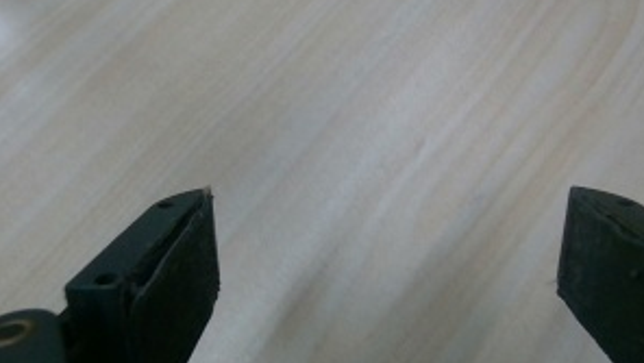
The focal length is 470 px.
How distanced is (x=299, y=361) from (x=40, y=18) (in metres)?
0.162

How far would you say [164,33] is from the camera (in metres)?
0.174

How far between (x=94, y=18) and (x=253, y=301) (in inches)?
4.95

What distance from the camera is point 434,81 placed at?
15.0 centimetres

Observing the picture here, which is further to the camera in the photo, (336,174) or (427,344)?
(336,174)

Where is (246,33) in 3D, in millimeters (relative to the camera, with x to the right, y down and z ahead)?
(-26, -52, 169)

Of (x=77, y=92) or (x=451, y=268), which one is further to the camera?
(x=77, y=92)

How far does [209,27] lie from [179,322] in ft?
0.402

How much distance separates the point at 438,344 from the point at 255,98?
0.308ft

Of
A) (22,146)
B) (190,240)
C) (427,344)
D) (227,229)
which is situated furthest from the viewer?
(22,146)

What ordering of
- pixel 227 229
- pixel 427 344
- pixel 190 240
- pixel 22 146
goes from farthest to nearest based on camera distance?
1. pixel 22 146
2. pixel 227 229
3. pixel 427 344
4. pixel 190 240

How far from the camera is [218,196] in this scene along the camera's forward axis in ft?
0.476

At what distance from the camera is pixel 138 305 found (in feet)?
0.221

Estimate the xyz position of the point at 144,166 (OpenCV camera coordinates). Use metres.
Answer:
(-0.056, -0.005, 0.153)

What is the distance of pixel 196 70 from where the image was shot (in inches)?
6.50

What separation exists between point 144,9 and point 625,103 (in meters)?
0.169

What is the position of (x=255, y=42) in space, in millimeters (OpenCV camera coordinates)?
(-23, -49, 166)

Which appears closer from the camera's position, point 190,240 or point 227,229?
point 190,240

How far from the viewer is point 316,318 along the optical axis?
0.126 m

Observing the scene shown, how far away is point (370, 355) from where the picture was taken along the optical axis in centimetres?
12.1

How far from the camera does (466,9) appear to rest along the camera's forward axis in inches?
6.25

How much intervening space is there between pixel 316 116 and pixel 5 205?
10.2cm

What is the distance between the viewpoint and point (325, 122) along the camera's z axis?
150 millimetres
